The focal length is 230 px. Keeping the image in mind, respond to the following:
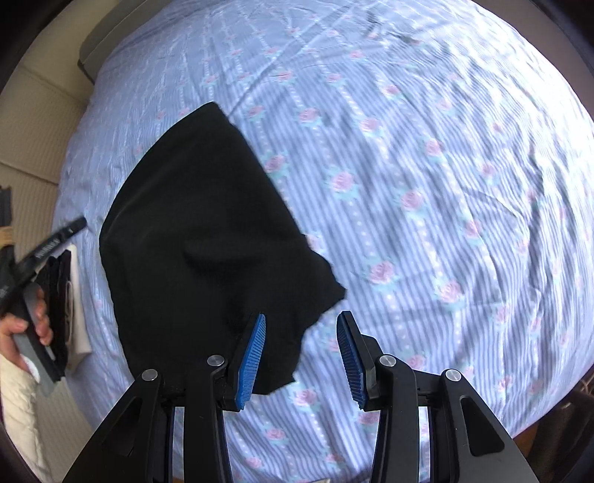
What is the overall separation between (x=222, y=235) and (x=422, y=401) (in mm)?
195

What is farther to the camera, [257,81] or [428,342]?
[257,81]

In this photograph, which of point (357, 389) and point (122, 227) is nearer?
point (357, 389)

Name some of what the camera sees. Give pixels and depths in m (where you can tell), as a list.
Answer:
- folded black pants [208,253]: 0.201 m
- pale cloth [78,328]
- flowered blue-striped bed sheet [426,185]: 0.180 m

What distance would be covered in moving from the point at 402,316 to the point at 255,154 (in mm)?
213

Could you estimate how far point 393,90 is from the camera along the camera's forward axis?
0.635ft

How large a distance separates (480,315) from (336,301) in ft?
0.456

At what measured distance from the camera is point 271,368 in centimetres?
18.9

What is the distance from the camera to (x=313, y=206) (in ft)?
0.666

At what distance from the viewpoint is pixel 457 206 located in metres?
0.171

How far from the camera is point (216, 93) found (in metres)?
0.253

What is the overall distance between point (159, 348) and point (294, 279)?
181 mm

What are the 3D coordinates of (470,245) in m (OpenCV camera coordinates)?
(0.156, -0.009, 0.166)

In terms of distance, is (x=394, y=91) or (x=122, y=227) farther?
(x=122, y=227)

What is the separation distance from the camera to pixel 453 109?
0.570 ft

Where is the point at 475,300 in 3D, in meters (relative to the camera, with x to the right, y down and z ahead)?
(0.159, 0.041, 0.158)

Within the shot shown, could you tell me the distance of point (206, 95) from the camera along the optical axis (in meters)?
0.258

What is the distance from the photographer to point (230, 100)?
244 mm
